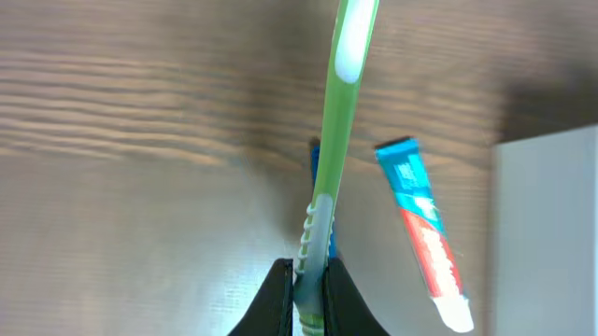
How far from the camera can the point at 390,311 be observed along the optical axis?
0.796ft

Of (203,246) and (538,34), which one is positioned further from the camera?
(538,34)

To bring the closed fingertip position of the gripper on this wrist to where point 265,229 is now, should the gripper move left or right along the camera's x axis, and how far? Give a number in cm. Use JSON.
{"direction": "left", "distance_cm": 2.7}

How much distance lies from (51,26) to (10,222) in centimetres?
15.8

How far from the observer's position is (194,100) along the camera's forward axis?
9.62 inches

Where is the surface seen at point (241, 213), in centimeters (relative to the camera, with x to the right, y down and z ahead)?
(-4.7, 3.6, 24.0)

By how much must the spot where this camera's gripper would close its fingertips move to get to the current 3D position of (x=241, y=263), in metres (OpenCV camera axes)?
(-0.046, 0.041, 0.143)

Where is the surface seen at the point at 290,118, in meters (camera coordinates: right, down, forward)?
(-0.009, -0.041, 0.248)

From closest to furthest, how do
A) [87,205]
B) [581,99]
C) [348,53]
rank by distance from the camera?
1. [348,53]
2. [87,205]
3. [581,99]

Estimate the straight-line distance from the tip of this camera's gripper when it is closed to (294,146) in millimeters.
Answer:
160

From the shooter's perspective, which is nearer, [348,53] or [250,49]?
[348,53]

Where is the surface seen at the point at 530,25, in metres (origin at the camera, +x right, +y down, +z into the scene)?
(0.203, -0.127, 0.266)

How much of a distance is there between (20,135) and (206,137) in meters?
0.14

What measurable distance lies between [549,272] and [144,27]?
344 mm

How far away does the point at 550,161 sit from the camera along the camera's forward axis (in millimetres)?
197

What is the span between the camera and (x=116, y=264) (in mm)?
232

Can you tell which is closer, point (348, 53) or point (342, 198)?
point (348, 53)

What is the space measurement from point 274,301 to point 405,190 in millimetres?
193

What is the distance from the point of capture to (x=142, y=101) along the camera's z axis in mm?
242

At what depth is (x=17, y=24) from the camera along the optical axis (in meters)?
0.24

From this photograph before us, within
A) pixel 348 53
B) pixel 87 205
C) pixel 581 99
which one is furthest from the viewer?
pixel 581 99

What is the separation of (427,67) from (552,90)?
114mm

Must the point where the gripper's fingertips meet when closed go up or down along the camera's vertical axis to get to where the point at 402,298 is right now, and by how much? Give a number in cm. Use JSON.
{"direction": "down", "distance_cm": 7.1}

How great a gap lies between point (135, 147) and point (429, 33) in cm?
26.2

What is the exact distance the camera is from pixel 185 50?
24.7 cm

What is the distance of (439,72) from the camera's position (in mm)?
258

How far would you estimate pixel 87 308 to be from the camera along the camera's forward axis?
229mm
